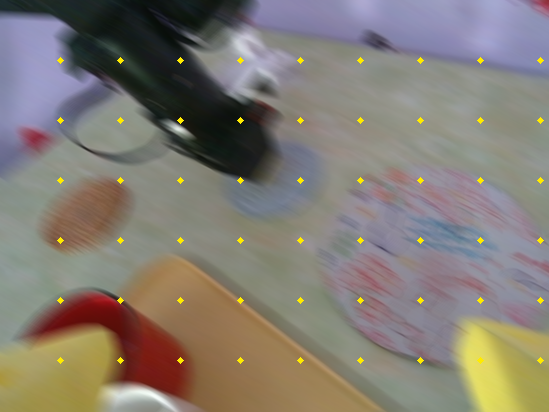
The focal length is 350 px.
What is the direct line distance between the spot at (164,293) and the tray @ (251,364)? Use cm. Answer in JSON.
{"estimate_cm": 11.1}

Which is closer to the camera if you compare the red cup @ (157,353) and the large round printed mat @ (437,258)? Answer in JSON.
{"estimate": "red cup"}

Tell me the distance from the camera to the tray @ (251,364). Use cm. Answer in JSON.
{"estimate_cm": 26.7}

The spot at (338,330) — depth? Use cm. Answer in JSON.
{"estimate_cm": 27.0}

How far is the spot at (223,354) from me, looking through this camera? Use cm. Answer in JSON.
{"estimate_cm": 27.8}

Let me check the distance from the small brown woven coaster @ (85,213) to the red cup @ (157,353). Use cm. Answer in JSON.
{"estimate_cm": 26.2}

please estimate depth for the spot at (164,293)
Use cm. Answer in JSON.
{"estimate_cm": 32.6}

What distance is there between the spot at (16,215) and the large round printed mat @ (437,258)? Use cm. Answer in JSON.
{"estimate_cm": 51.6}

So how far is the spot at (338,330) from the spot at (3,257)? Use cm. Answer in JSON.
{"estimate_cm": 41.0}

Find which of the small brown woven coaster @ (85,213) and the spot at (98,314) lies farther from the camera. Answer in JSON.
{"estimate": "small brown woven coaster @ (85,213)"}

